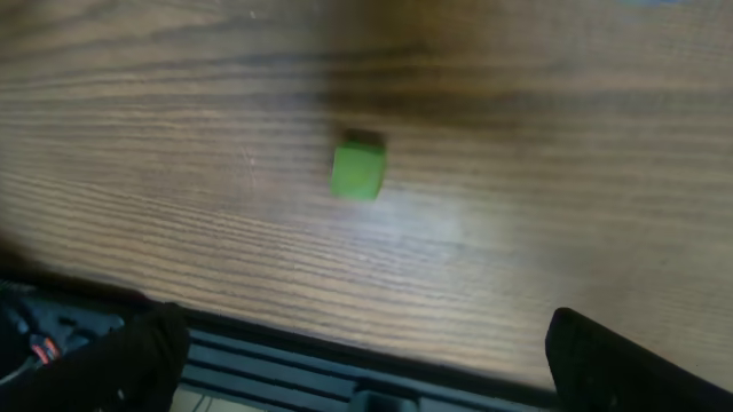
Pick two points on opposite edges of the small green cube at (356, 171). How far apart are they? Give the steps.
True size ≈ 2.7 cm
Edge pixels: (333, 167), (383, 176)
Size in pixels = √((383 - 333)² + (176 - 167)²) = 51 px
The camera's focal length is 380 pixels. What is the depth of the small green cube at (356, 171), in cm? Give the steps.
Depth = focal length × true size / size in pixels = 380 × 2.7 / 51 = 20.1 cm
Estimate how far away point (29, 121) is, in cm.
25.2
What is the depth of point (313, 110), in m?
0.221
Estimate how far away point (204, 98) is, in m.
0.228
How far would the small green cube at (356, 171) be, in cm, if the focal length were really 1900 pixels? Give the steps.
Depth = focal length × true size / size in pixels = 1900 × 2.7 / 51 = 100.6 cm
